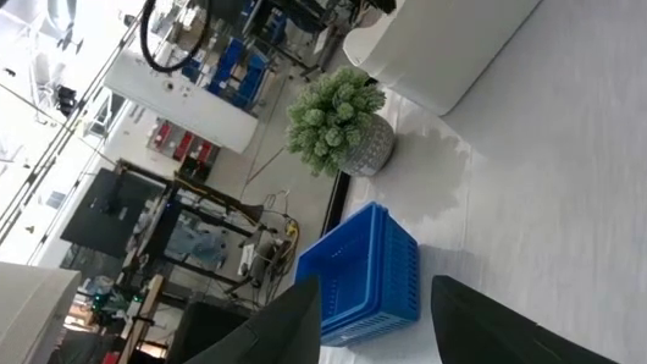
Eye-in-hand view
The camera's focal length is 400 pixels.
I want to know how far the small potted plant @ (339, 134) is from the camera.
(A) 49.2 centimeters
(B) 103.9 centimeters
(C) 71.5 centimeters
(A)
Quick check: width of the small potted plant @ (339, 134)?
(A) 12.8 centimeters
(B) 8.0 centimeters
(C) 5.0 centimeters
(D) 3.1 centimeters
(A)
